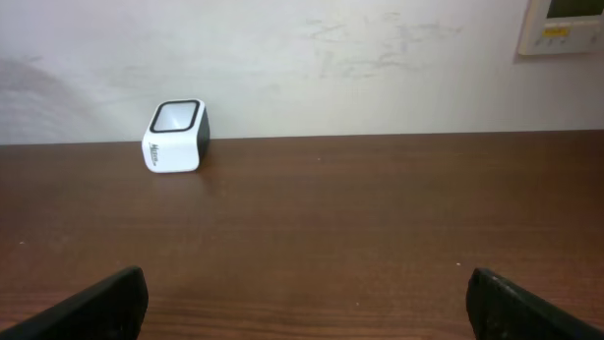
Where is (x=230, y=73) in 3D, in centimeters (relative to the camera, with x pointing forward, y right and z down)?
(58.9, -13.2, -17.9)

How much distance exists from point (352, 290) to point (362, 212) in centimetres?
12.5

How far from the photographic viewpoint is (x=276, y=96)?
60.6 cm

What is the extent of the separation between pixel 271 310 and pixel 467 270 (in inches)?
7.79

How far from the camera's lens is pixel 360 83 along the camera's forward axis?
58.3 centimetres

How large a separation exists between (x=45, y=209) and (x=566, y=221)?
689 millimetres

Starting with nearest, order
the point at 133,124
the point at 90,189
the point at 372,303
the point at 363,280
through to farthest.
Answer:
the point at 372,303 < the point at 363,280 < the point at 90,189 < the point at 133,124

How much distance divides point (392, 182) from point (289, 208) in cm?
16.1

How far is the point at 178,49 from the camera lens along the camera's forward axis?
573 millimetres

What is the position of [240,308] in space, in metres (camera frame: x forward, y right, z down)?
(0.295, -0.057, 0.128)

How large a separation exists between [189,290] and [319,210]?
18.2 cm

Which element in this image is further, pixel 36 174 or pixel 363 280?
pixel 36 174

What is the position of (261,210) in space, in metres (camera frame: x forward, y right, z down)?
(0.428, -0.054, 0.054)

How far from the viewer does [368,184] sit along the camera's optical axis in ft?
1.544

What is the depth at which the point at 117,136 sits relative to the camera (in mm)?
670

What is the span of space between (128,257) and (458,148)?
0.527 meters

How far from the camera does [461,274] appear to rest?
0.314 metres

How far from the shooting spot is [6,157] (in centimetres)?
63.4

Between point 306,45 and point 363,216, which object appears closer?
point 363,216

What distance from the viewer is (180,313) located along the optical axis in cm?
29.4

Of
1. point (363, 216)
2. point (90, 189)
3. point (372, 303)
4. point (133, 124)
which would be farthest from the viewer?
point (133, 124)

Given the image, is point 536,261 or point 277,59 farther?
point 277,59

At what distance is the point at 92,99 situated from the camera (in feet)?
2.074
